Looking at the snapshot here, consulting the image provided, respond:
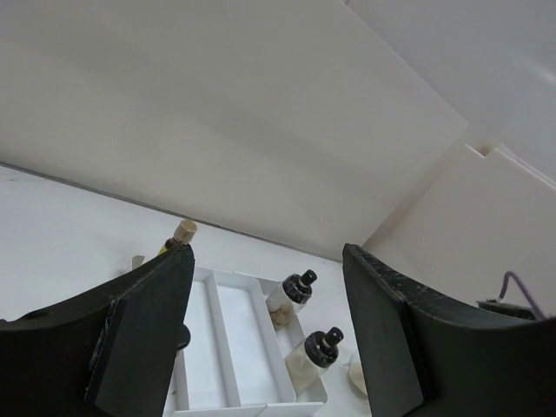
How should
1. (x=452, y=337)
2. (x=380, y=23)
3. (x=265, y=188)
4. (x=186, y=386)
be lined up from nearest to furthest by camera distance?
(x=452, y=337) < (x=186, y=386) < (x=380, y=23) < (x=265, y=188)

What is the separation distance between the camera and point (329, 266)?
104.3 cm

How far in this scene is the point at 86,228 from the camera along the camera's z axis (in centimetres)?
60.7

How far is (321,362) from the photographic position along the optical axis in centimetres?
55.1

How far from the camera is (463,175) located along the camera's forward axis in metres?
0.96

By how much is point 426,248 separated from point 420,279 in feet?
0.30

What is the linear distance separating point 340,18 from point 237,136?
0.31 meters

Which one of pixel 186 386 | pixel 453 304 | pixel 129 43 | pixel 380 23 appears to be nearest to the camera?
pixel 453 304

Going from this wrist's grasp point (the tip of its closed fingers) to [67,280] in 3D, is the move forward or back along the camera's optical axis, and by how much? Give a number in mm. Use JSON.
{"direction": "forward", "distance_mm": 362}

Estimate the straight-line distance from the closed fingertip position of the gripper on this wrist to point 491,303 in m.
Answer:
0.47

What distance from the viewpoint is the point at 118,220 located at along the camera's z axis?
670 mm

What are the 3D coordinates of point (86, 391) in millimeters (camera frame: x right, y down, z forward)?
(-39, 36, 68)

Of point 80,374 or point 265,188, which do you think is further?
point 265,188

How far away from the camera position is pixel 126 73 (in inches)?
23.34

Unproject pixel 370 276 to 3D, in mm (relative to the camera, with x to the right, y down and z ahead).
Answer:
(27, 19, 103)

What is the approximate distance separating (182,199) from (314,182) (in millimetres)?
336

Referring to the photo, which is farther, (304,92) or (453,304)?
(304,92)

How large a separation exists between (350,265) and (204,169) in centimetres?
67.5

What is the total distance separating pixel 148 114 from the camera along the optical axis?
0.65m

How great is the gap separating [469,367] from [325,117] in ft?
2.53

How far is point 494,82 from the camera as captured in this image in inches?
34.52

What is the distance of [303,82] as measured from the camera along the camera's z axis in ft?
2.33

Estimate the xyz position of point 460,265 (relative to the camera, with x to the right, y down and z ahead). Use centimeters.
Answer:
(49.0, 14.1, 91.7)

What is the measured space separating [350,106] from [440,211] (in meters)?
0.45

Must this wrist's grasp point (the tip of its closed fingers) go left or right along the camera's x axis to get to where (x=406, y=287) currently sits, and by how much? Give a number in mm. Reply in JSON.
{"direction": "right", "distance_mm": 40}

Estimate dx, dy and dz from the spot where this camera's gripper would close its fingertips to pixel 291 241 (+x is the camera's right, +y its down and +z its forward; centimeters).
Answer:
(3.9, 6.6, 86.1)

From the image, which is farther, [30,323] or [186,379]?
[186,379]
